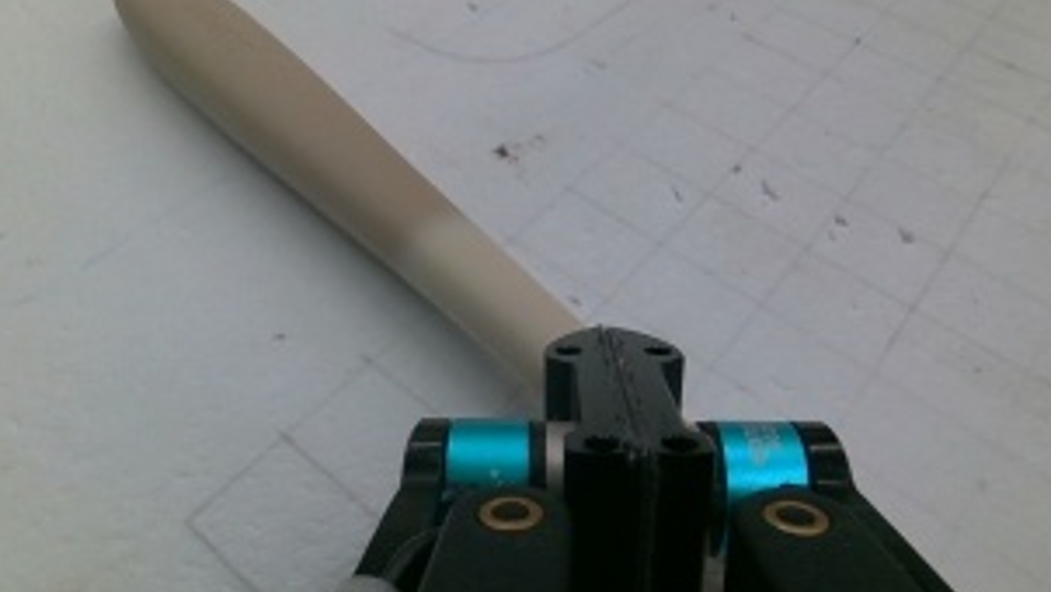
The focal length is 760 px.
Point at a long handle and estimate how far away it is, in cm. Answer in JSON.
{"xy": [217, 53], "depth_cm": 16.1}
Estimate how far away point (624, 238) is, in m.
0.156
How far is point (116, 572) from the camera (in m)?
0.111
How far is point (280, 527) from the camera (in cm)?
11.7
